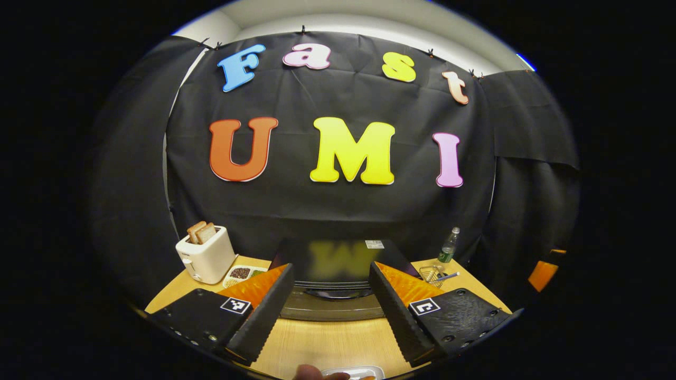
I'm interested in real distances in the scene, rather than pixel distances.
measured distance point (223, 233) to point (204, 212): 21.5 cm.
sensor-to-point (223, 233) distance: 47.2 cm.
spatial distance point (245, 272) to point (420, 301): 59.4 cm.
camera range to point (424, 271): 48.2 cm.
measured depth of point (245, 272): 46.5 cm.
